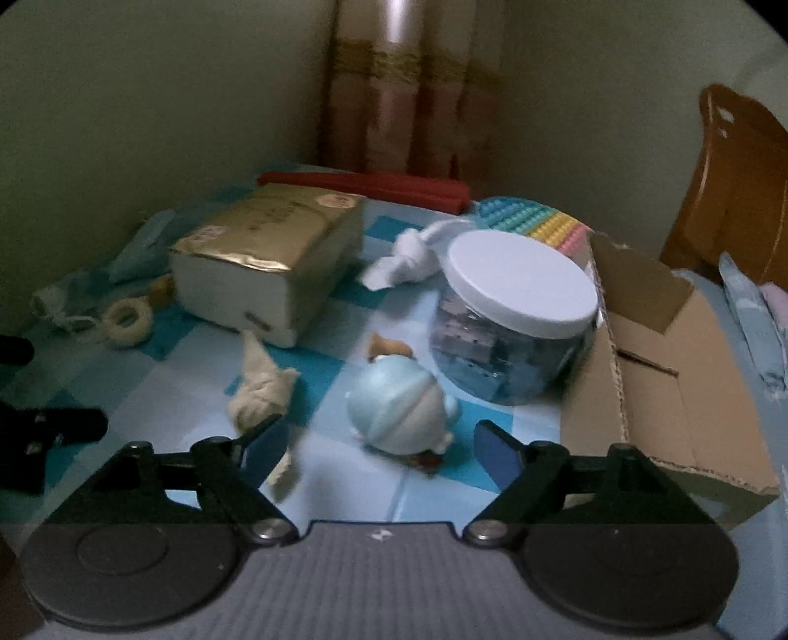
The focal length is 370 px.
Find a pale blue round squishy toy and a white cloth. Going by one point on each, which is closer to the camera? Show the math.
Pale blue round squishy toy: at (394, 409), depth ≈ 15.6 cm
White cloth: at (409, 259), depth ≈ 27.6 cm
Comparison: 15.6 < 27.6
Closer: pale blue round squishy toy
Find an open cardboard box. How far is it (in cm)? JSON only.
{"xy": [655, 374], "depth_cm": 24.7}
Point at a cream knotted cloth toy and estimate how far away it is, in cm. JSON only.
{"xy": [259, 389], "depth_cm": 17.1}
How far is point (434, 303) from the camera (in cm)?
28.2
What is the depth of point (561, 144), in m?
0.879
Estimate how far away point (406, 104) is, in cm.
47.5
